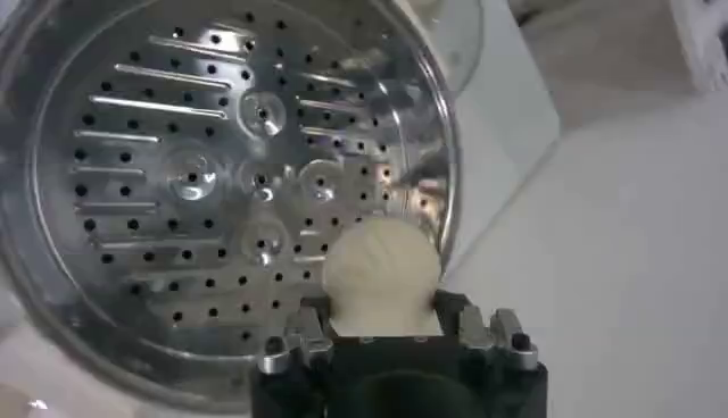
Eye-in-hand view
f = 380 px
Give me the depth of the spot at pixel (470, 244). Tell me briefly.
Somewhere near 23.9 in.
If I'm looking through this camera, how far away is the spot at pixel (543, 332)? Tell me briefly.
16.4 in.
Is the separation between the spot at pixel (516, 239) and the camera under 10 in? True or false?
False
depth from camera for the spot at pixel (58, 383)
Tell me briefly.
7.7 in from the camera.
